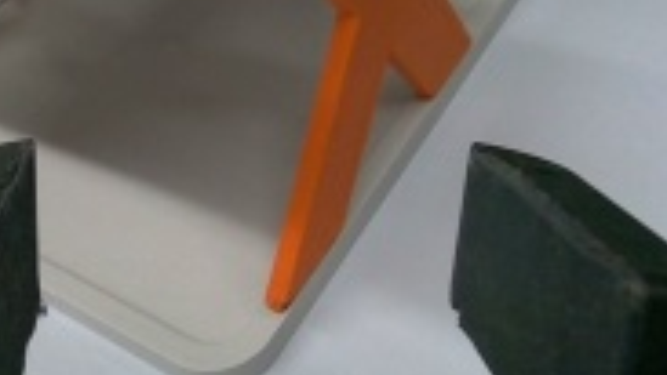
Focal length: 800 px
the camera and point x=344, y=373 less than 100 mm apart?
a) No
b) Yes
a) No
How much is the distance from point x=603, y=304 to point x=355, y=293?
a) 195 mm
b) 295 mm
a) 195 mm
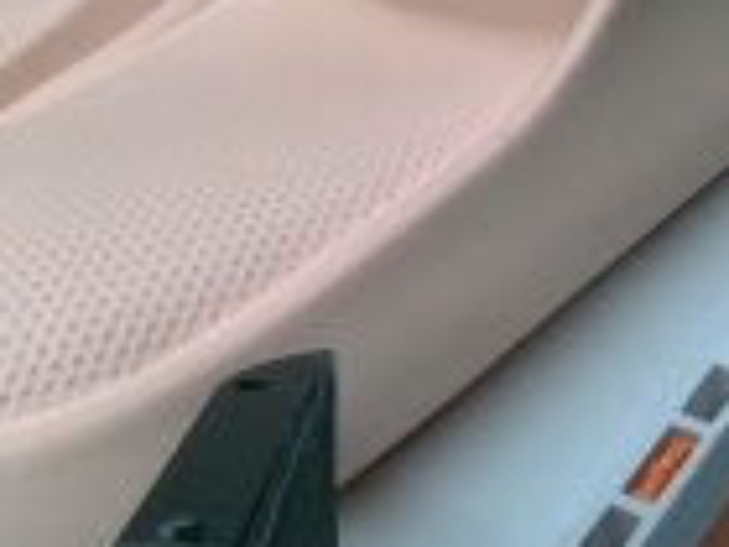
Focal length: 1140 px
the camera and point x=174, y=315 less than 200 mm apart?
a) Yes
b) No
a) Yes
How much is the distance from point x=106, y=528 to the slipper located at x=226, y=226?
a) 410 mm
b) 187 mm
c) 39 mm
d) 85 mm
c) 39 mm
